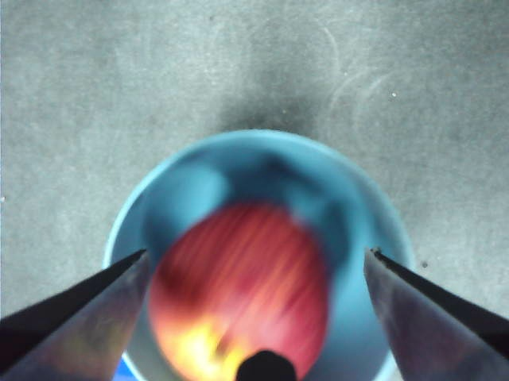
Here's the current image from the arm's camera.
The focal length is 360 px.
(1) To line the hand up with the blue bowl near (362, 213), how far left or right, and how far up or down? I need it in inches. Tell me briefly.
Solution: 1.8in right and 0.2in up should do it.
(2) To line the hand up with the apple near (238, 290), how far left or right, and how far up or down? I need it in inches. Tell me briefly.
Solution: 0.3in left and 0.4in down should do it.
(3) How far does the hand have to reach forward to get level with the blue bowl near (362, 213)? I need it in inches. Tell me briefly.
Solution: 1.2in.
